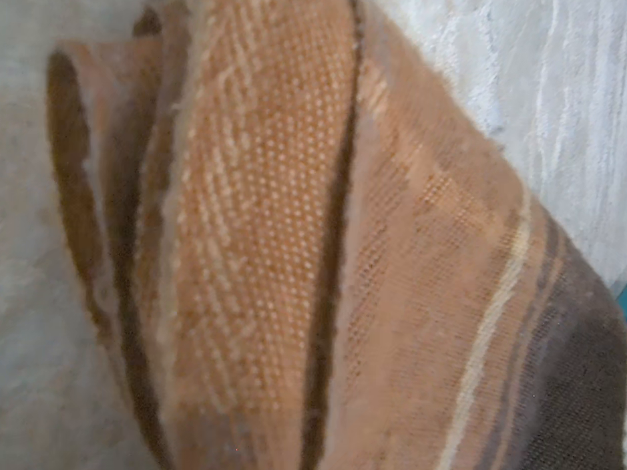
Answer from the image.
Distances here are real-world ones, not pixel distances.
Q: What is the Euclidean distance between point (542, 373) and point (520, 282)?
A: 4.7 centimeters
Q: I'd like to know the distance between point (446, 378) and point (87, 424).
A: 11.3 centimeters
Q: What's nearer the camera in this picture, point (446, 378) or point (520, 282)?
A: point (446, 378)
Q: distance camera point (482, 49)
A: 20.1 centimeters
